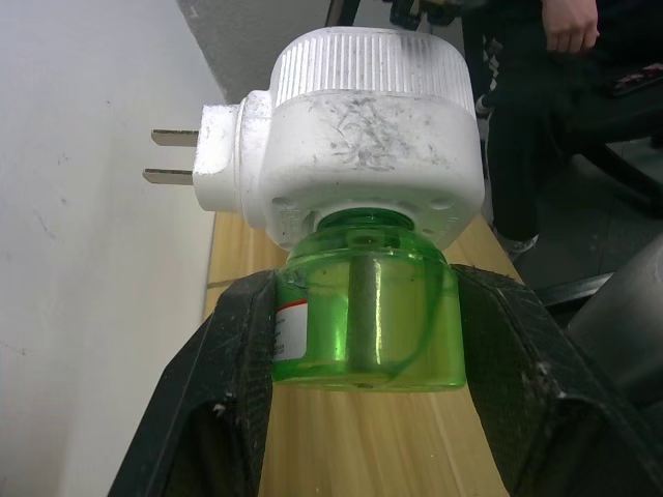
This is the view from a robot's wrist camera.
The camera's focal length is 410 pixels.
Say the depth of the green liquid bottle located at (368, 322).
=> about 7.5 cm
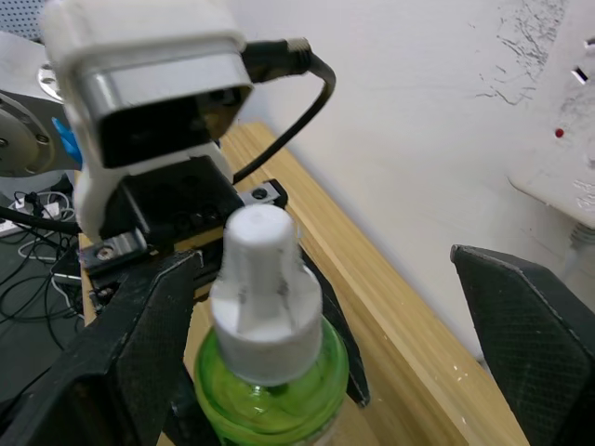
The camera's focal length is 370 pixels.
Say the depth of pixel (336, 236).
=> about 43.9 cm
